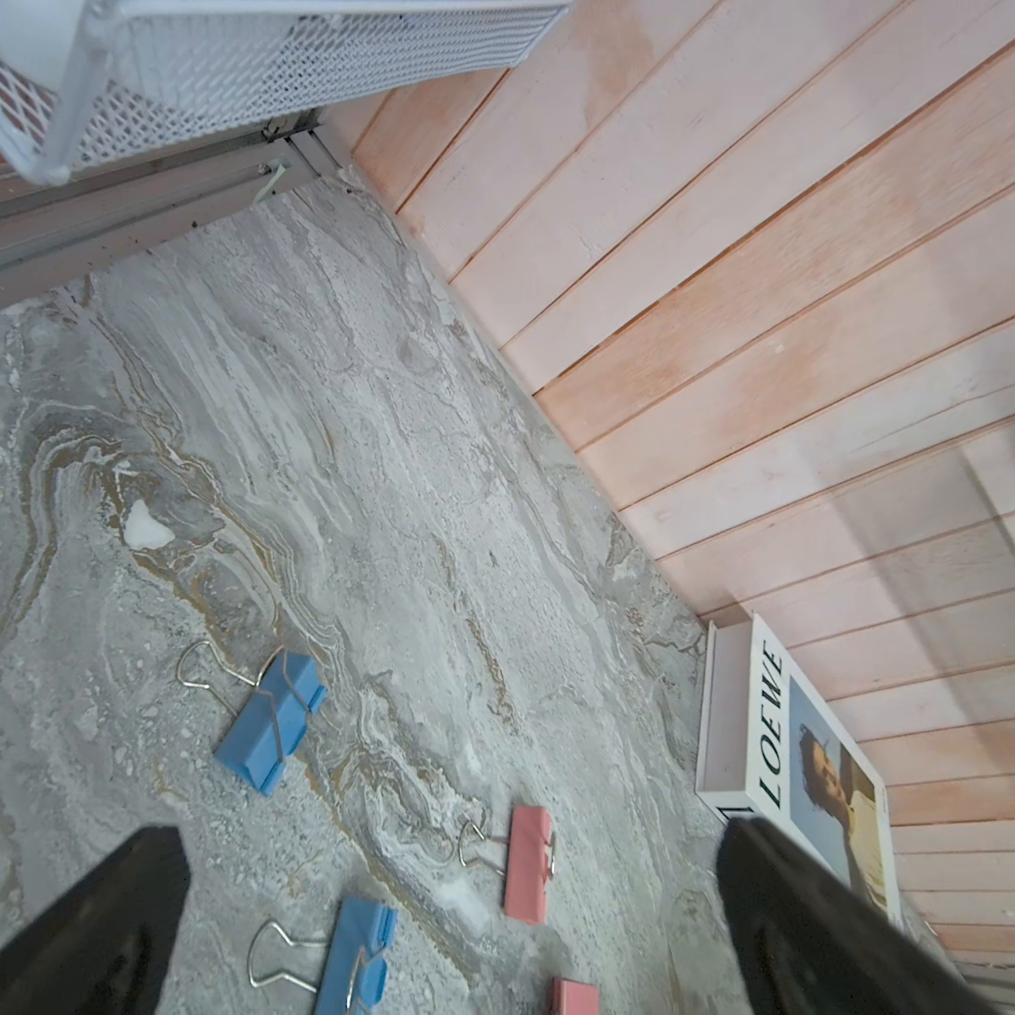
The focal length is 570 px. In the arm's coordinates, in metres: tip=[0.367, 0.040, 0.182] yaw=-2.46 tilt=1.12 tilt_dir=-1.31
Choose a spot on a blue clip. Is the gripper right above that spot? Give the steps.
Blue clip: pixel (367, 928)
Where the gripper would land: (156, 847)
Gap right in the image ≈ 0.085 m
Gap up in the image ≈ -0.027 m
Image right, in the arm's axes = (cos(yaw), sin(yaw)) = (cos(-2.46), sin(-2.46)) = (-0.777, -0.630)
Image up, in the arm's axes = (-sin(yaw), cos(yaw)) = (0.630, -0.777)
Move = gap right * image right + gap up * image up = 0.085 * (-0.777, -0.630) + (-0.027) * (0.630, -0.777) = (-0.083, -0.033) m
New position = tip + move = (0.367, 0.040) + (-0.083, -0.033) = (0.284, 0.007) m
Length of the move = sqrt((-0.083)^2 + (-0.033)^2) = 0.089 m
Lined up (within 0.02 m)? 0.089 >= 0.02, so no
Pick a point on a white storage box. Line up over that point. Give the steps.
White storage box: pixel (85, 82)
Where the gripper would land: (156, 847)
Gap right in the image ≈ -0.084 m
Gap up in the image ≈ 0.118 m
Image right, in the arm's axes = (cos(yaw), sin(yaw)) = (cos(-2.46), sin(-2.46)) = (-0.777, -0.630)
Image up, in the arm's axes = (-sin(yaw), cos(yaw)) = (0.630, -0.777)
Move = gap right * image right + gap up * image up = -0.084 * (-0.777, -0.630) + 0.118 * (0.630, -0.777) = (0.140, -0.039) m
New position = tip + move = (0.367, 0.040) + (0.140, -0.039) = (0.507, 0.001) m
Length of the move = sqrt(0.140^2 + (-0.039)^2) = 0.145 m
Lined up to begin with (within 0.02 m)? 0.145 >= 0.02, so no
